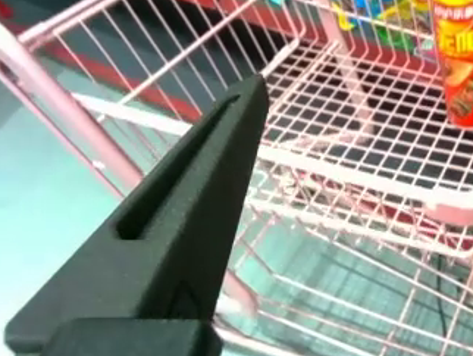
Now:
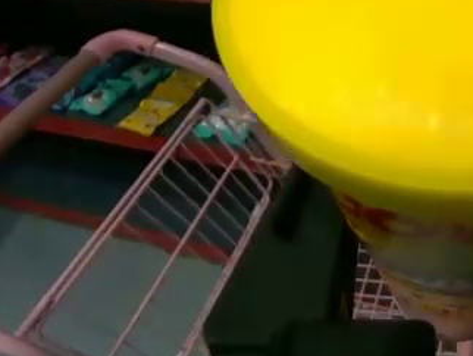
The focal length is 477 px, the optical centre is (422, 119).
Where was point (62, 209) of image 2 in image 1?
[98, 69]
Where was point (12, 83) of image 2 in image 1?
out of view
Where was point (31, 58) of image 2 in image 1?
out of view
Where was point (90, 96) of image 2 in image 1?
out of view
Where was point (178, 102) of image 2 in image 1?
out of view
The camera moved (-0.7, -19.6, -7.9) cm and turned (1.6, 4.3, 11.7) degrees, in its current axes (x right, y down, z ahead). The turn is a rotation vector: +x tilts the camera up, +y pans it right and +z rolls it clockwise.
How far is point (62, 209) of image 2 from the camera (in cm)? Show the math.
Same point in image 1: (98, 69)
Lens distortion: small
Without the rotation = (98, 69) rotated by (-1.6, -4.3, -11.7) degrees = (41, 154)
Parallax in y = 154 − 209 = -55 px
Pixels from centre = 154 − 119 = 35 px
Depth = (focal length × move down − pixels from centre × move ahead) ÷ parallax = (477 × (-19.6) − 35 × (-7.9)) ÷ (-55) = (-9349.2 − (-276.5)) ÷ (-55) = -9072.7 ÷ (-55) = 165.0 cm
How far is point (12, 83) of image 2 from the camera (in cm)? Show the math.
Same point in image 1: out of view, so can't triangulate
Depth by eye ≈ 134.5 cm
